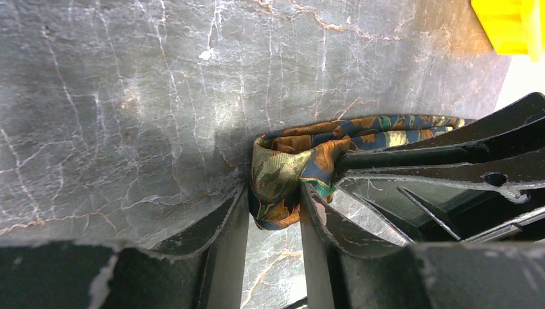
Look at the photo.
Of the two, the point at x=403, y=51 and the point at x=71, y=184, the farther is the point at x=403, y=51.
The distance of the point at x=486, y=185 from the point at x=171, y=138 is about 15.4 cm.
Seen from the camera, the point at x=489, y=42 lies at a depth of 43.5 cm.
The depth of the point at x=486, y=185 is 14.0 cm.
